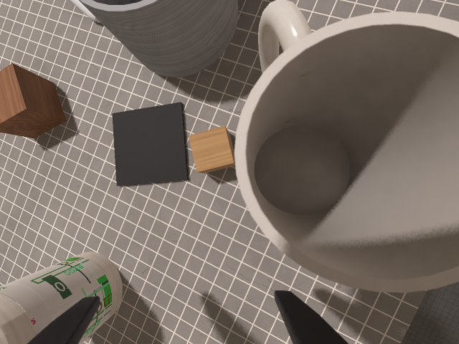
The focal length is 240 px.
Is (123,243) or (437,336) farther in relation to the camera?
(437,336)

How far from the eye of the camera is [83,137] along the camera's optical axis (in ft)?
0.650

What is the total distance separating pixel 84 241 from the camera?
19.5 cm

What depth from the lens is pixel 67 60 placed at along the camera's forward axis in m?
0.203

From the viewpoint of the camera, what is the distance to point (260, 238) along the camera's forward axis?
17.8cm

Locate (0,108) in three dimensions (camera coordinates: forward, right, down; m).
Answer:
(0.165, -0.173, -0.048)

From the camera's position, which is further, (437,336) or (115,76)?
(437,336)

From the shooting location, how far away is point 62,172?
200mm

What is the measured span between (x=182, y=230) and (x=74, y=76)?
165 millimetres

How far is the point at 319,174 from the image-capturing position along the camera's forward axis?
0.563ft

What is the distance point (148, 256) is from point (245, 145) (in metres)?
0.158

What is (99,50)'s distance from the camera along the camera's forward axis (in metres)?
0.199

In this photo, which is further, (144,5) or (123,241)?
(123,241)

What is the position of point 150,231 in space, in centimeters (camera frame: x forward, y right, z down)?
(18.8, -6.3, 4.8)

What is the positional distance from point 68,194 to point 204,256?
13.0 centimetres

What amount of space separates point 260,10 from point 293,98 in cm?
11.6

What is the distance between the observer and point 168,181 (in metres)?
0.188
